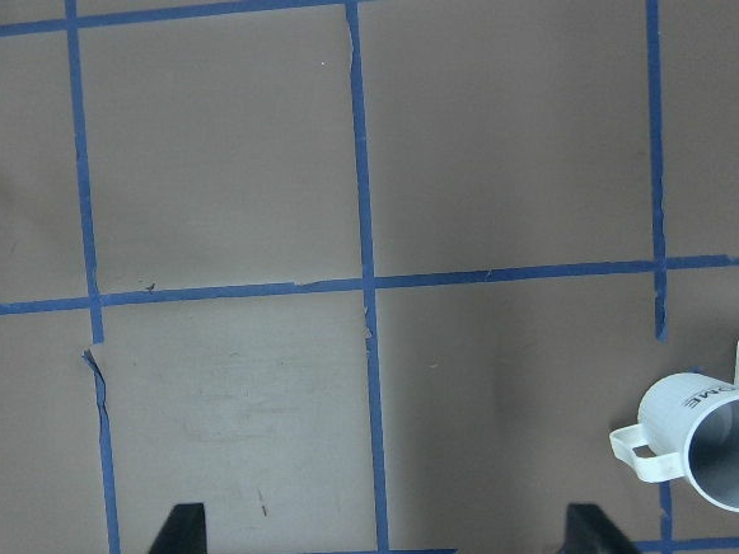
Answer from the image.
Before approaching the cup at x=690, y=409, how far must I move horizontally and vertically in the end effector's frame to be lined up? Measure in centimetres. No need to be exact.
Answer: Right by 24 cm; down by 5 cm
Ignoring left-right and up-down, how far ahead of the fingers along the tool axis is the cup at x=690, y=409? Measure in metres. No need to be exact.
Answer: 0.26 m
